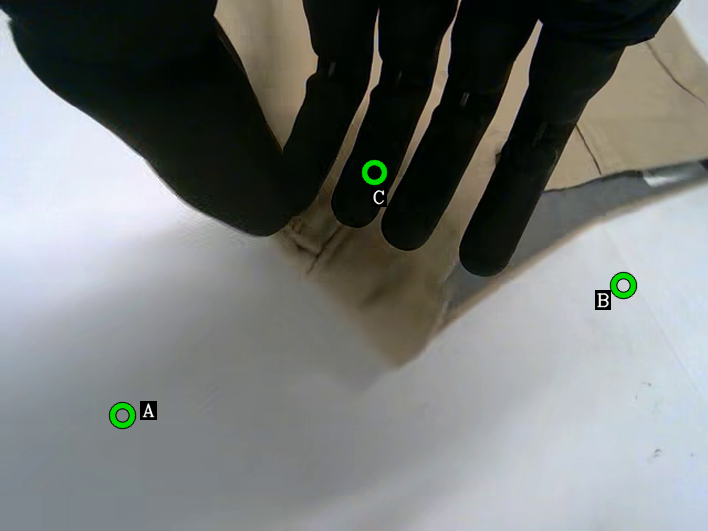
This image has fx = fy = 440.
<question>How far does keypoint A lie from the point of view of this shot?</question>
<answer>~163 mm.</answer>
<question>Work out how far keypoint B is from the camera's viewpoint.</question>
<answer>~251 mm.</answer>
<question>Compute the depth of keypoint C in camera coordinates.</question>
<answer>~148 mm.</answer>
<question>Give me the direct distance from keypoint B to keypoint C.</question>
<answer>~187 mm.</answer>
